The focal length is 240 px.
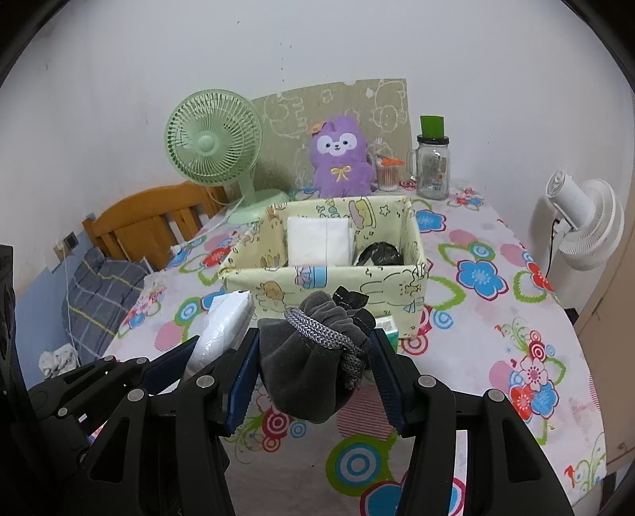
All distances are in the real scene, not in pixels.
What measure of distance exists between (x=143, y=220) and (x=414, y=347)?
1018 millimetres

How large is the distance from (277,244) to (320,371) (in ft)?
0.902

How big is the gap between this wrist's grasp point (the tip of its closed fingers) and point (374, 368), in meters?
0.039

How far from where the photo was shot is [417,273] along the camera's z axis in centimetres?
18.3

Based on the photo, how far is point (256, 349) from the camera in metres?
0.103

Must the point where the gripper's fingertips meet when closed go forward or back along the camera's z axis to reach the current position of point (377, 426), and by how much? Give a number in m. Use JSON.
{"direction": "forward", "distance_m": 0.050}

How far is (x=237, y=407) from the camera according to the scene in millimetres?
72

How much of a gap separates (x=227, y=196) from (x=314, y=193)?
305mm

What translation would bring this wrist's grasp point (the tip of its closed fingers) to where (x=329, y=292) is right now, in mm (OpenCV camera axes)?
(11, -19, 83)

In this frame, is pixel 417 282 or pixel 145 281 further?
pixel 145 281

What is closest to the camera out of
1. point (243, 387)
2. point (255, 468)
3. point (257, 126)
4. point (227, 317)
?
point (243, 387)

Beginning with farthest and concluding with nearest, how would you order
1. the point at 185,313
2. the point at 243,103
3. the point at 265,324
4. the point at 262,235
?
1. the point at 243,103
2. the point at 185,313
3. the point at 262,235
4. the point at 265,324

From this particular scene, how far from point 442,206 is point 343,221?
0.284 metres

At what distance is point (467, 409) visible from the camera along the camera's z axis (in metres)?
0.061

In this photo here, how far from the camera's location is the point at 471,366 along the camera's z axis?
0.198m

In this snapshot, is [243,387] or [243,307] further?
[243,307]

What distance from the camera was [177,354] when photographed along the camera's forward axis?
122 mm

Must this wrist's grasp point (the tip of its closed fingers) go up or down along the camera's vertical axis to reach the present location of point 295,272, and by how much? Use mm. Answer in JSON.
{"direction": "up", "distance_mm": 36}

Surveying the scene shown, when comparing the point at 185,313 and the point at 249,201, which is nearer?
the point at 185,313

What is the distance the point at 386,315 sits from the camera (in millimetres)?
220

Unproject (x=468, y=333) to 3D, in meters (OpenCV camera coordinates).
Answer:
(0.170, 0.069, 0.229)

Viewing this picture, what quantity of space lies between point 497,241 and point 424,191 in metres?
0.213

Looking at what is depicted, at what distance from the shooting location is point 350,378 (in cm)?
9.7

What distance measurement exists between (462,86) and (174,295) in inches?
32.00

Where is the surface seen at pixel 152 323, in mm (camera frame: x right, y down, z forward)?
(-273, 86, 338)

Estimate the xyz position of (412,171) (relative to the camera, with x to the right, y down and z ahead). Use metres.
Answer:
(0.243, -0.251, 0.543)

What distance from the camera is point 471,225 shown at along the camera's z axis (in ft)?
1.268
